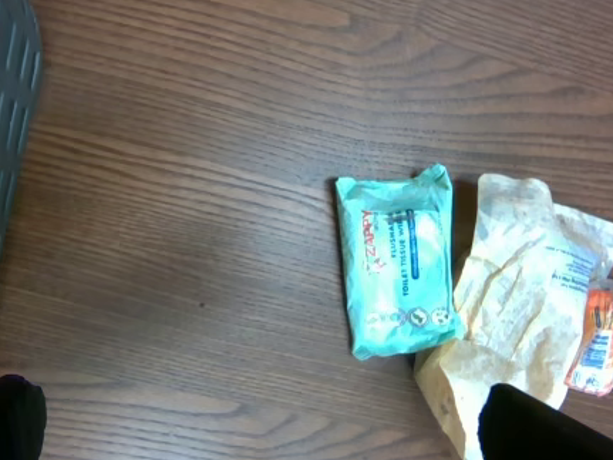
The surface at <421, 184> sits 324 mm from the camera.
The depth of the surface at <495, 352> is 337 mm.
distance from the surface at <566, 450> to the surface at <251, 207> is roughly 262 mm
